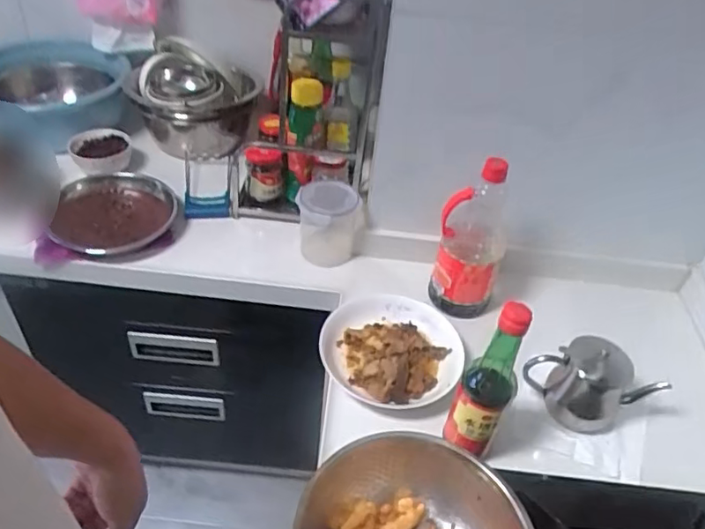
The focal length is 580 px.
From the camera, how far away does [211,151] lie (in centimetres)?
120.5

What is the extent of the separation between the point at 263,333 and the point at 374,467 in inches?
19.20

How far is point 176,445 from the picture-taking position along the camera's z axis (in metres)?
1.368

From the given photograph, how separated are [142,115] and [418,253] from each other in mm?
641

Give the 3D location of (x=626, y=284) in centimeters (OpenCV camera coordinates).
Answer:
(48.7, 3.5, 102.5)

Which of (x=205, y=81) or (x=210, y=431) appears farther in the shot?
(x=210, y=431)

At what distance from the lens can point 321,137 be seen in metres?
1.076

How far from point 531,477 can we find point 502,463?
0.129 feet

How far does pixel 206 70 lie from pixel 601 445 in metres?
1.010

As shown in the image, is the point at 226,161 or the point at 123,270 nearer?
the point at 123,270

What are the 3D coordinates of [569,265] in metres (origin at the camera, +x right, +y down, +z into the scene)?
(0.391, 0.002, 1.036)

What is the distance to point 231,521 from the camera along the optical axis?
4.874 feet

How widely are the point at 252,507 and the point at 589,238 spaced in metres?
1.072

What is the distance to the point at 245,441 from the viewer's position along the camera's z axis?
1341 mm

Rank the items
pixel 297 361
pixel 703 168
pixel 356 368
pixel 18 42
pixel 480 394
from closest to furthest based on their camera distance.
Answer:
1. pixel 480 394
2. pixel 356 368
3. pixel 703 168
4. pixel 297 361
5. pixel 18 42

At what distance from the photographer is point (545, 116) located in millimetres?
1128

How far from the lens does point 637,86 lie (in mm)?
826

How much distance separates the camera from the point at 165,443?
1.362 metres

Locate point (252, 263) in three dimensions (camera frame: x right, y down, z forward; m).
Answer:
(-0.172, -0.002, 0.990)

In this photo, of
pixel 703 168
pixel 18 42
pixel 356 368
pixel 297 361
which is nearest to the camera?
pixel 356 368

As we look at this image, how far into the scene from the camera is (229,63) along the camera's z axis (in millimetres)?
1293

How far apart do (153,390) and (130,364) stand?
0.088 metres

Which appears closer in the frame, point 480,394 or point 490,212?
point 480,394
